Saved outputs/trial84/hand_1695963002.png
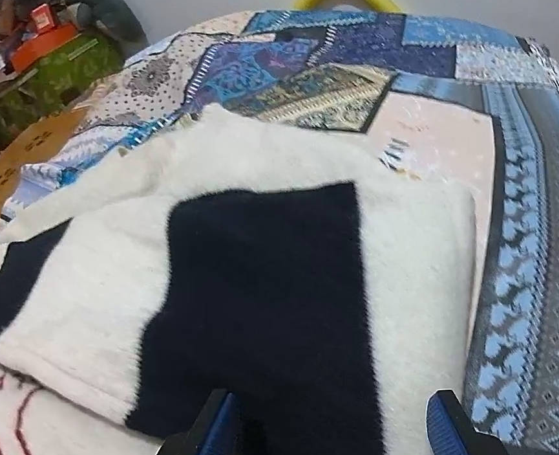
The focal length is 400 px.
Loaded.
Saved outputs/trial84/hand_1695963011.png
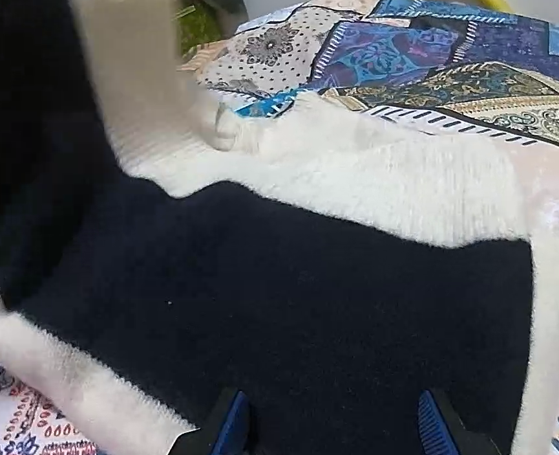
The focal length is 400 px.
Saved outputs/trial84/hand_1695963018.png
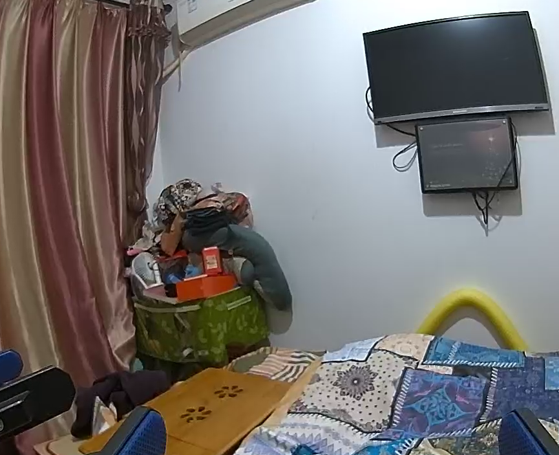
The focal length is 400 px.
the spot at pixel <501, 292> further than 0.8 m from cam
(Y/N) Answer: Y
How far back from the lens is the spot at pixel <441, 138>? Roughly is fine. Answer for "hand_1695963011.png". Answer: approx. 0.20 m
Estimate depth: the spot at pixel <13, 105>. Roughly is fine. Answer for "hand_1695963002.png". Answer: approx. 1.42 m
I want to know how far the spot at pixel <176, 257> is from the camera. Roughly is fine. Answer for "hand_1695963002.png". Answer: approx. 0.20 m
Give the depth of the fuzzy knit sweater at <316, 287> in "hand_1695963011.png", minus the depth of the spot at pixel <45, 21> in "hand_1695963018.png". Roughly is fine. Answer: -1.51 m
